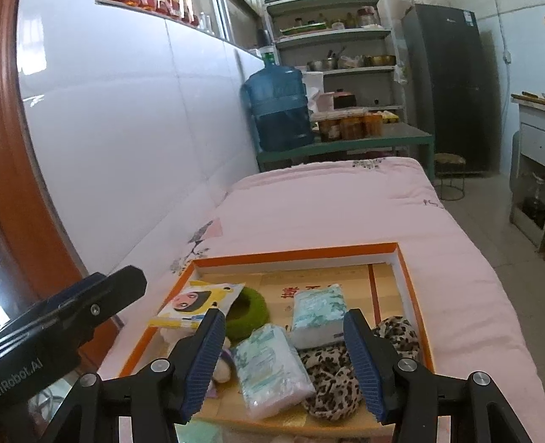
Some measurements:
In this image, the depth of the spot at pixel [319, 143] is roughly 111 centimeters.
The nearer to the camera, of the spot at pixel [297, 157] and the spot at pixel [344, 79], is the spot at pixel [297, 157].
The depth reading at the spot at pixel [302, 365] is 19 centimeters.
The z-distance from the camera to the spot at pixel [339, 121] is 106 centimeters.
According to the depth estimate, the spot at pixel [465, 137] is 160 centimeters from the camera.
